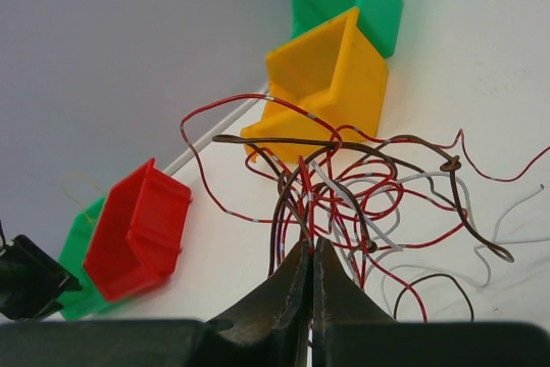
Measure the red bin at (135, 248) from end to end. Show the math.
Physical span ≈ 19.2 cm
Endpoints: (116, 301), (162, 172)
Span in pixels = √((162 - 116)² + (301 - 172)²) = 137 px
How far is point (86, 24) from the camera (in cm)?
55.9
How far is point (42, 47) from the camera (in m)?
0.571
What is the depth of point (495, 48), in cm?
37.4
